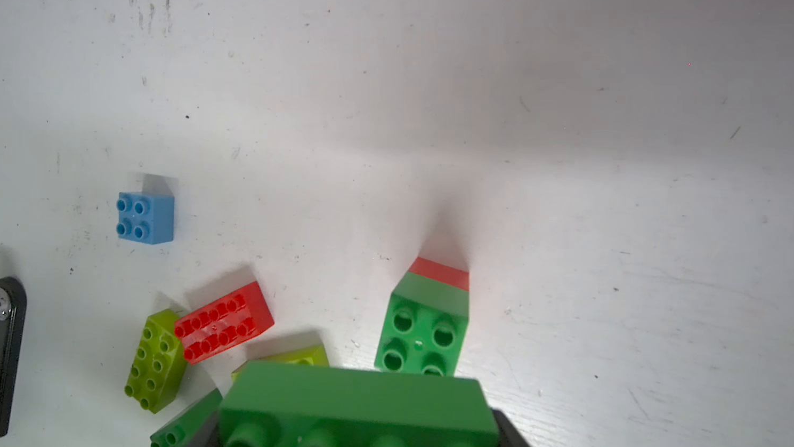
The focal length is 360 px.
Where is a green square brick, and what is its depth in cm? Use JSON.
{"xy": [429, 306], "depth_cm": 14.2}
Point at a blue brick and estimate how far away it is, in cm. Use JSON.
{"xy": [145, 213], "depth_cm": 25.2}
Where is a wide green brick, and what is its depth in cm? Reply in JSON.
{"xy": [169, 439], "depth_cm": 23.7}
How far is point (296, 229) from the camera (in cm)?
24.1
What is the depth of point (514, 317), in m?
0.21
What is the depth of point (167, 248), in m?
0.28
